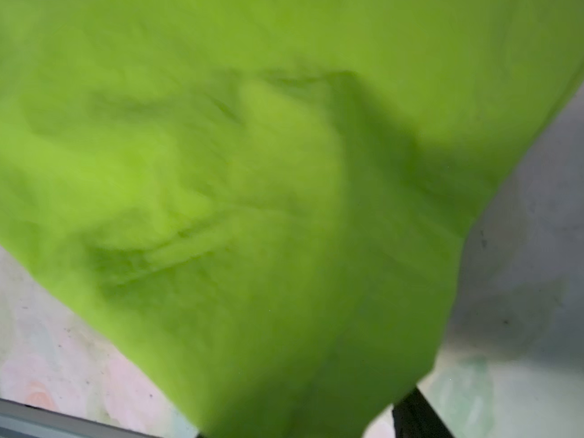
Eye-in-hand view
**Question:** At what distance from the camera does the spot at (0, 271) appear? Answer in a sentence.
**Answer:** It's about 21.3 cm away.

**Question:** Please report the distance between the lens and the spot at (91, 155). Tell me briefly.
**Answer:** Roughly 14.6 cm from the viewpoint.

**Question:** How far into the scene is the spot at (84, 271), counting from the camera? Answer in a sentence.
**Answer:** I'd estimate 15.4 cm.

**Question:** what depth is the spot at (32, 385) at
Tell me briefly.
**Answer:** Somewhere near 22.3 cm.

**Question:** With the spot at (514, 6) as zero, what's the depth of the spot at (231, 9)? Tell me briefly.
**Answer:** Around 2.6 cm, I think.

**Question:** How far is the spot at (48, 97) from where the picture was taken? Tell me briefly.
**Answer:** Estimated at 15.2 cm.

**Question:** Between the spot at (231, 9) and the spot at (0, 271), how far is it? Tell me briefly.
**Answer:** Straight line: 21.7 cm.

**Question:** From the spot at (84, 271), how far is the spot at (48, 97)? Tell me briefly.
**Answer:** Estimated: 7.9 cm.

